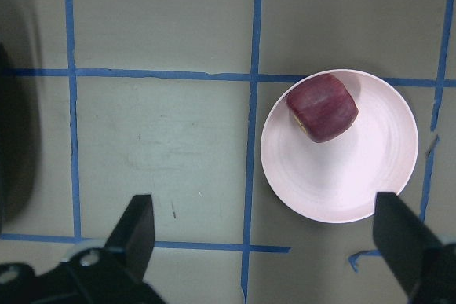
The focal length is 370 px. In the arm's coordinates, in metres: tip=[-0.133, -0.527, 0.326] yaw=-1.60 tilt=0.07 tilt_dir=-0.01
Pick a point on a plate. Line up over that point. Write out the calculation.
Plate: pixel (328, 181)
Where the gripper would land: (251, 110)
Gap right in the picture ≈ 0.102 m
Gap up in the picture ≈ -0.096 m
Picture right, in the arm's axes = (cos(yaw), sin(yaw)) = (cos(-1.60), sin(-1.60)) = (-0.029, -1.000)
Picture up, in the arm's axes = (-sin(yaw), cos(yaw)) = (1.000, -0.029)
Move = gap right × picture right + gap up × picture up = 0.102 × (-0.029, -1.000) + (-0.096) × (1.000, -0.029) = (-0.099, -0.099) m
Goal = tip + move = (-0.133, -0.527) + (-0.099, -0.099) = (-0.232, -0.626) m
Distance to move = √((-0.099)² + (-0.099)²) = 0.140 m
Lined up already (within 0.02 m)? 0.140 ≥ 0.02, so no
